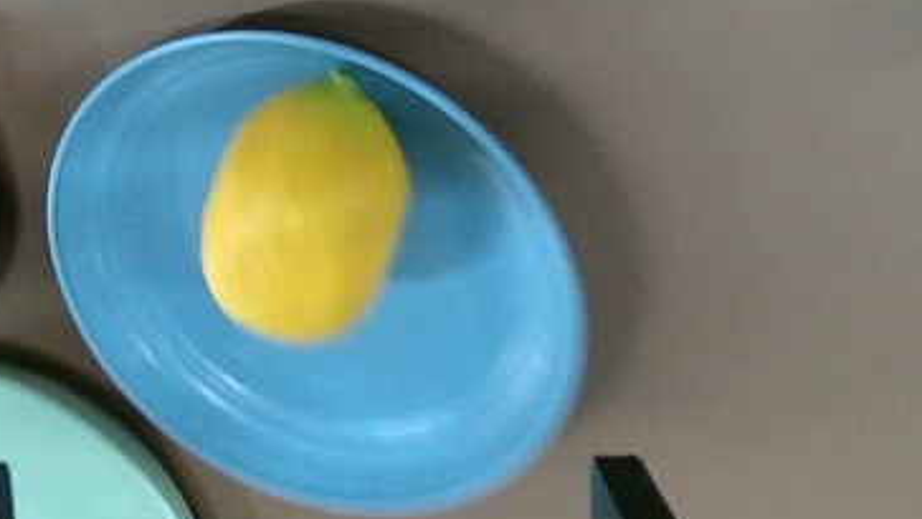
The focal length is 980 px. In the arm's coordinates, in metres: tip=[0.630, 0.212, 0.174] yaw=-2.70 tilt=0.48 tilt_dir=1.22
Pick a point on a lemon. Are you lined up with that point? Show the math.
Lemon: pixel (305, 211)
Where the gripper would land: (521, 75)
Error right in the picture ≈ -0.049 m
Error up in the picture ≈ -0.024 m
Picture right, in the arm's axes = (cos(yaw), sin(yaw)) = (cos(-2.70), sin(-2.70)) = (-0.904, -0.427)
Picture up, in the arm's axes = (-sin(yaw), cos(yaw)) = (0.427, -0.904)
Move = error right * picture right + error up * picture up = -0.049 * (-0.904, -0.427) + (-0.024) * (0.427, -0.904) = (0.034, 0.043) m
Target = tip + move = (0.630, 0.212) + (0.034, 0.043) = (0.664, 0.255) m
Distance to move = sqrt(0.034^2 + 0.043^2) = 0.055 m
Lined up (within 0.02 m)? 0.055 >= 0.02, so no
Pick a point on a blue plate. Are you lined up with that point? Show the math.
Blue plate: pixel (419, 413)
Where the gripper would land: (521, 75)
Error right in the picture ≈ -0.030 m
Error up in the picture ≈ -0.140 m
Picture right, in the arm's axes = (cos(yaw), sin(yaw)) = (cos(-2.70), sin(-2.70)) = (-0.904, -0.427)
Picture up, in the arm's axes = (-sin(yaw), cos(yaw)) = (0.427, -0.904)
Move = error right * picture right + error up * picture up = -0.030 * (-0.904, -0.427) + (-0.140) * (0.427, -0.904) = (-0.033, 0.139) m
Target = tip + move = (0.630, 0.212) + (-0.033, 0.139) = (0.597, 0.351) m
Distance to move = sqrt((-0.033)^2 + 0.139^2) = 0.143 m
Lined up (within 0.02 m)? 0.143 >= 0.02, so no
